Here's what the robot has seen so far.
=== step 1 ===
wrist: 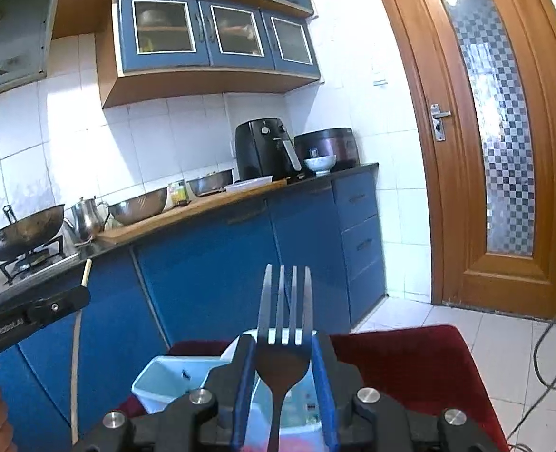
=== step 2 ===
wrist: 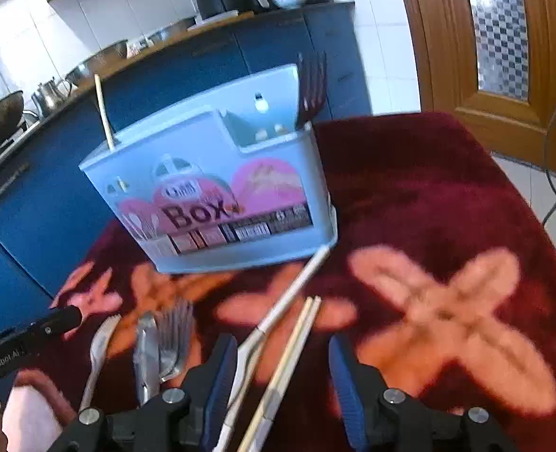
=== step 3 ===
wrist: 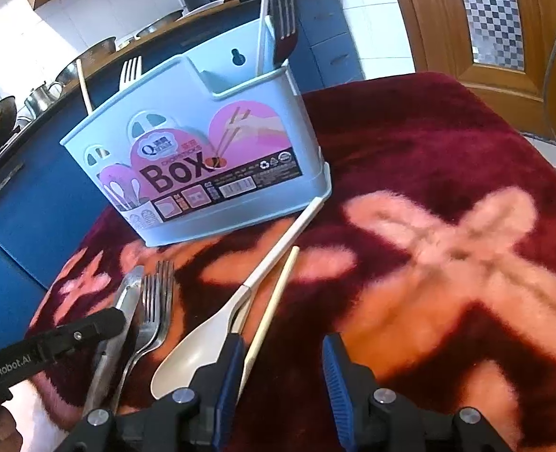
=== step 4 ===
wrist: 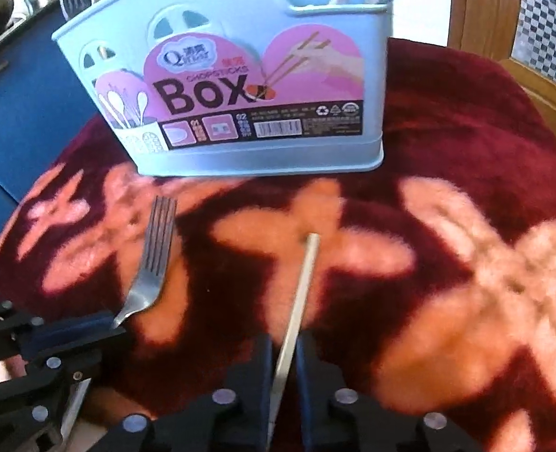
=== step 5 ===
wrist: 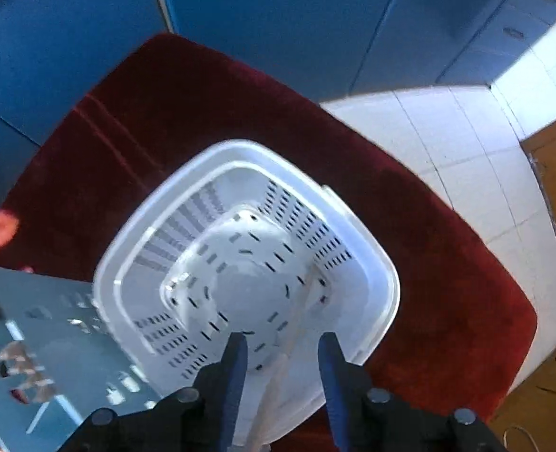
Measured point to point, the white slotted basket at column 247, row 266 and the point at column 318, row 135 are 12.8 cm apart.
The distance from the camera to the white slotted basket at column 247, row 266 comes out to 21.7 cm.
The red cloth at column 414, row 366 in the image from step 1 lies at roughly 36.1 cm from the camera.
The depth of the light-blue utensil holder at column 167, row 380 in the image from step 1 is 27.8 cm.
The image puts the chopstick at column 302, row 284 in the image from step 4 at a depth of 12.8 cm.
